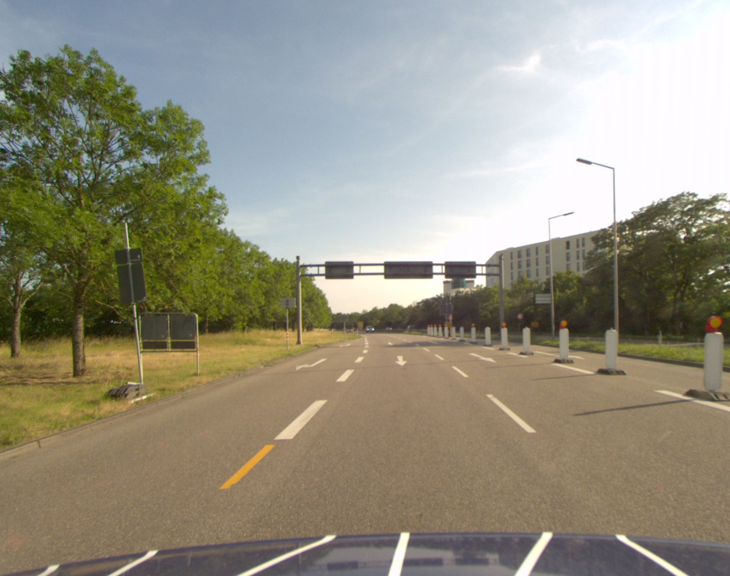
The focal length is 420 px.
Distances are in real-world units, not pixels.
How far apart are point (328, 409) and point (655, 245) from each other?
34196 mm

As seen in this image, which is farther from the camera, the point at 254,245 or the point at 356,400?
the point at 254,245

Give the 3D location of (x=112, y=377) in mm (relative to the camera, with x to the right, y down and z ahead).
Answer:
(-8385, 3074, 14874)

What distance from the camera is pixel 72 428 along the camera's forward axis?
749cm

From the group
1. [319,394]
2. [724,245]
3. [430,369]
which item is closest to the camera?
[319,394]

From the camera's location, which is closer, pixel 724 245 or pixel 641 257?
pixel 724 245

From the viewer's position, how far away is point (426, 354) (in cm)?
2140

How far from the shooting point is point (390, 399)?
30.4ft

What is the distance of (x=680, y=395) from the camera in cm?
791

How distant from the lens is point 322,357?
73.5 ft

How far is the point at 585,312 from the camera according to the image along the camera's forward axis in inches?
1899

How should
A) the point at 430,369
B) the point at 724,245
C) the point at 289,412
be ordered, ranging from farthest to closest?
the point at 724,245
the point at 430,369
the point at 289,412

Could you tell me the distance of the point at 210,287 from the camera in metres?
28.5

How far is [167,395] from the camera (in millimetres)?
10592

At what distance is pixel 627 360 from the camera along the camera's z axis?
1478 centimetres

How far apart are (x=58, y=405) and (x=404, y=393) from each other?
25.9ft

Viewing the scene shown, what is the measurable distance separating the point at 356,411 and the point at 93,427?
4.52 metres

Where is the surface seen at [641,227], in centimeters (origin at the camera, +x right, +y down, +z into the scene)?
(2360, -514, 3407)

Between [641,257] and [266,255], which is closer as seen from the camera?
[641,257]

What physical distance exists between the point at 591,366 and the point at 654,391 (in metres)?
4.91

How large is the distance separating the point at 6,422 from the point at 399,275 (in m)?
29.9

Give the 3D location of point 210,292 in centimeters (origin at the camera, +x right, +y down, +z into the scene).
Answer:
(-956, 42, 2792)

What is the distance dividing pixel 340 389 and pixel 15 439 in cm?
623
